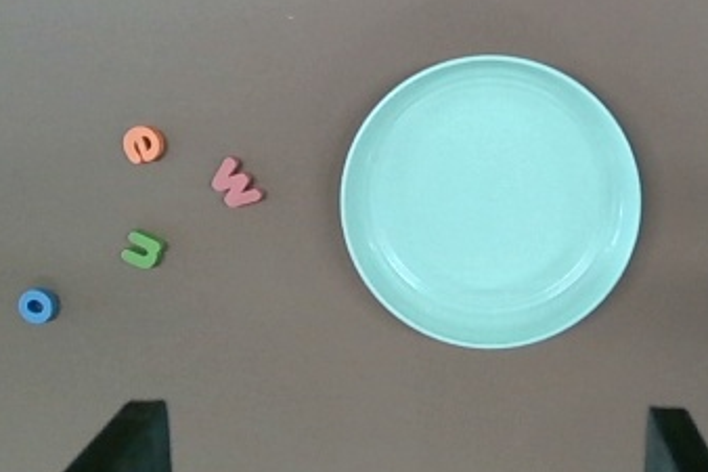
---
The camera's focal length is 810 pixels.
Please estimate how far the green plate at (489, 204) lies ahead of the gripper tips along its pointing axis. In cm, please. 39.0
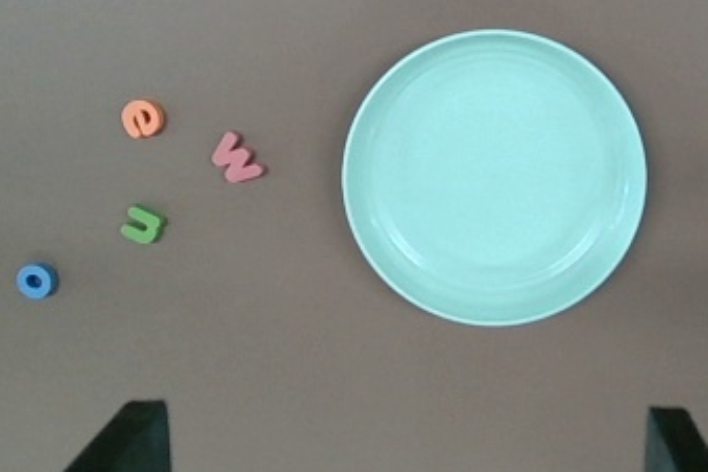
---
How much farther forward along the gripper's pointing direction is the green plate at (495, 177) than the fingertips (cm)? 38.6
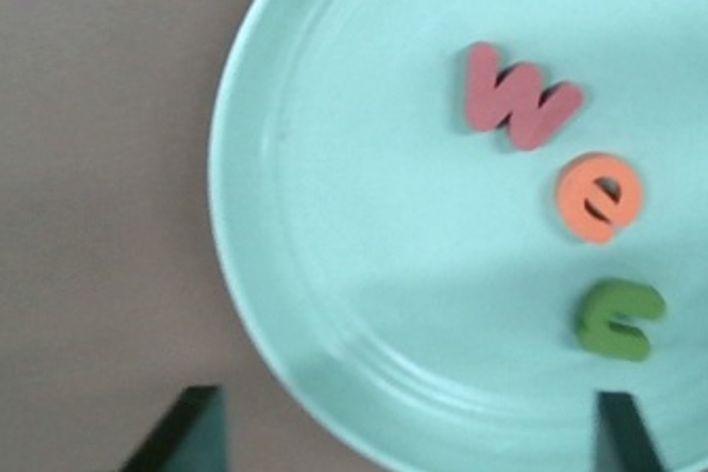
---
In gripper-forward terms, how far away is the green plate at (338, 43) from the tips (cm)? 7.6
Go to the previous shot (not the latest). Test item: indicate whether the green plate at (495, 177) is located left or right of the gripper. right
